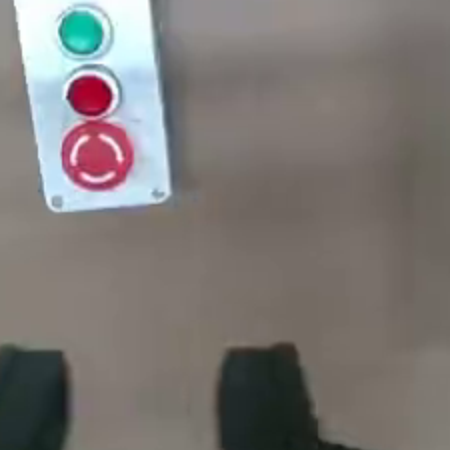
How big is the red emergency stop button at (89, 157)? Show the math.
Real size ~ 3.7 cm
Edge pixels: (63, 157), (133, 157)
Size in pixels = 133 - 63 = 70 px
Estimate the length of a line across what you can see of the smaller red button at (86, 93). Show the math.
Real size ~ 2.7 cm
Edge pixels: (67, 93), (117, 93)
Size in pixels = 117 - 67 = 50 px
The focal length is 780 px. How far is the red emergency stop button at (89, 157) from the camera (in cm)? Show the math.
Depth = focal length * real size / size in pixels = 780 * 3.7 / 70 = 41.2 cm
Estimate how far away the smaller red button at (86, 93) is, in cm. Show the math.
Depth = focal length * real size / size in pixels = 780 * 2.7 / 50 = 42.1 cm
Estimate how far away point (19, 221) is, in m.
0.51
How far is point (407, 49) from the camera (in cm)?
48.2
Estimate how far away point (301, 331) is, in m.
0.53
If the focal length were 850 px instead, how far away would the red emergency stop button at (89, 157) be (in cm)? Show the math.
Depth = focal length * real size / size in pixels = 850 * 3.7 / 70 = 44.9 cm
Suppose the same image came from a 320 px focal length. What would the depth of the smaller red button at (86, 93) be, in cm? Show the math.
Depth = focal length * real size / size in pixels = 320 * 2.7 / 50 = 17.3 cm
